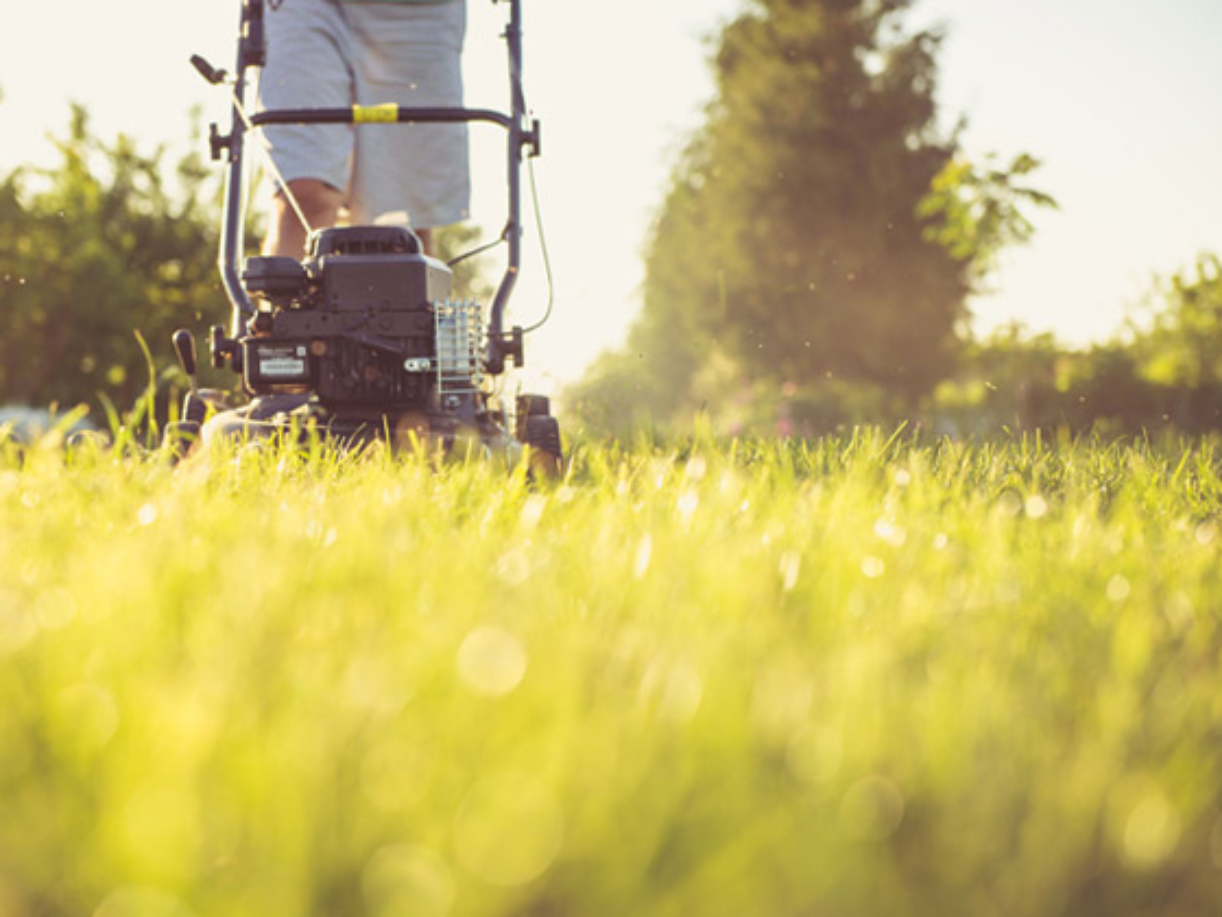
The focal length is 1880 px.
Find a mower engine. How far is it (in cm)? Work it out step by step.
Position in the image: (363, 326)
Edge pixels: (247, 293), (483, 352)
Size in the image = sqrt((483 - 247)^2 + (352 - 293)^2) = 243 px
Real size ≈ 37.0 cm
Depth = focal length * real size / size in the image = 1880 * 37.0 / 243 = 286.3 cm
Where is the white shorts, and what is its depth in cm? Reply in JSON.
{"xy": [369, 77], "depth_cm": 329.8}
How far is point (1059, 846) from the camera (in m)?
1.418
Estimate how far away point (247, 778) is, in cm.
140.4
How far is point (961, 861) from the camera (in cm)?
142.0
